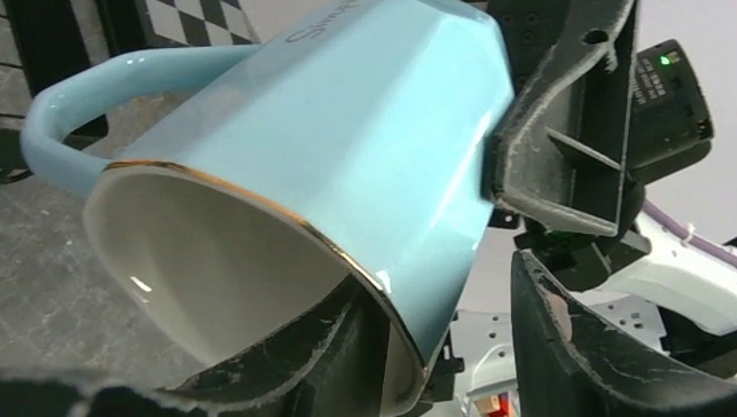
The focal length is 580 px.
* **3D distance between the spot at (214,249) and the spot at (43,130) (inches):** 1.9
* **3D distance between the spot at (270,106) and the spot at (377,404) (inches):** 2.5
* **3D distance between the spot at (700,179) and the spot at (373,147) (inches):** 27.7
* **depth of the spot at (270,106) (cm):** 11.6
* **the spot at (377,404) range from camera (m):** 0.120
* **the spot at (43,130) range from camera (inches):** 5.8
